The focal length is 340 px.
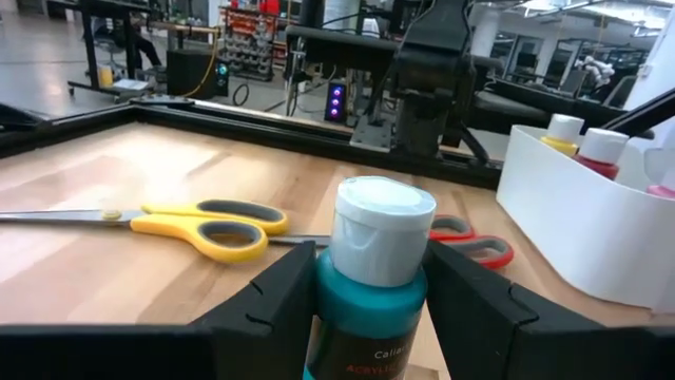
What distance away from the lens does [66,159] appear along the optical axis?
0.30 meters

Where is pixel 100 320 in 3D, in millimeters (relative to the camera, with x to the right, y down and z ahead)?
(-112, 59, 158)

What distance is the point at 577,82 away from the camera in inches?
183.80

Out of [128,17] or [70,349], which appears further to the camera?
[128,17]

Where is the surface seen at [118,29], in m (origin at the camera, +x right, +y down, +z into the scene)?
(-2.355, -1.742, 3.586)

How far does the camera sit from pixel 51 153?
0.31 metres

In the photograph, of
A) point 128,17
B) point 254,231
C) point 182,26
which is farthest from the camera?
point 182,26

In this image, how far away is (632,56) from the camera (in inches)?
165.96

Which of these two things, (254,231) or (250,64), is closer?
(254,231)

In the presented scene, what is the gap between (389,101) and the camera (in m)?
0.42

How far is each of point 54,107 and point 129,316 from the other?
3797 millimetres

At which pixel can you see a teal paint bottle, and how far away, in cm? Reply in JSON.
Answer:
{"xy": [371, 306], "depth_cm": 8.5}

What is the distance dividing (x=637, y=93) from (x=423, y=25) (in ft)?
13.96

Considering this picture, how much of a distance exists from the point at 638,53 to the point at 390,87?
5.48m

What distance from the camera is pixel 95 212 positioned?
0.758 ft

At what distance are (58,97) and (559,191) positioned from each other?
4.19m

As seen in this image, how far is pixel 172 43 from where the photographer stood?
13.765 ft

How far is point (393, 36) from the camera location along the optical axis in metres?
0.88
